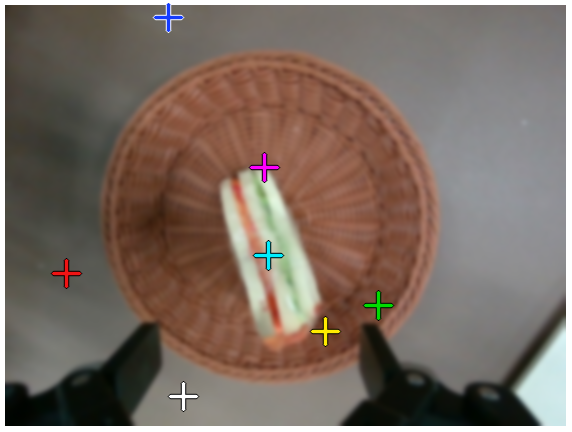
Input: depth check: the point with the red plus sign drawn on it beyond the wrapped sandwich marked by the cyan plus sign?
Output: Yes
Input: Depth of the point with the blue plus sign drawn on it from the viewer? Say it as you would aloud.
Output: Three hundred fifteen millimetres
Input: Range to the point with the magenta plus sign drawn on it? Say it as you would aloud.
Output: Three hundred five millimetres
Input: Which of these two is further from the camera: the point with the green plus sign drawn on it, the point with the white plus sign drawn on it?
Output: The point with the white plus sign drawn on it
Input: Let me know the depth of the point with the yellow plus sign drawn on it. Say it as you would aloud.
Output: Three hundred thirty-three millimetres
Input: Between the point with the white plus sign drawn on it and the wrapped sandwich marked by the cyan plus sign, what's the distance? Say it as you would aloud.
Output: Two hundred forty-nine millimetres
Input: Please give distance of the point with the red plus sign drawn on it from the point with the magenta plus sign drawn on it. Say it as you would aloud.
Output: Two hundred fifty-five millimetres
